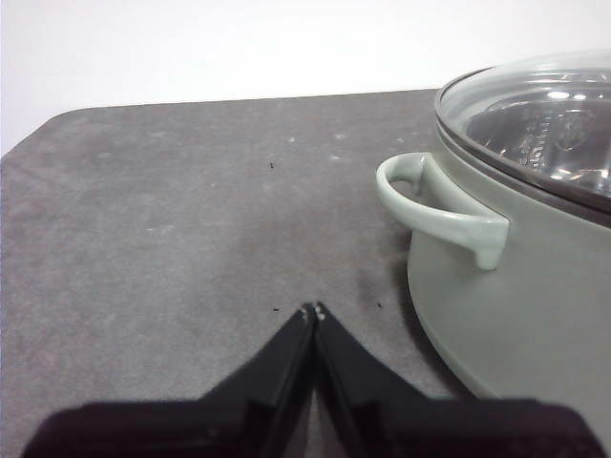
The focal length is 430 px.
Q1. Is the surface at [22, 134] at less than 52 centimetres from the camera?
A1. No

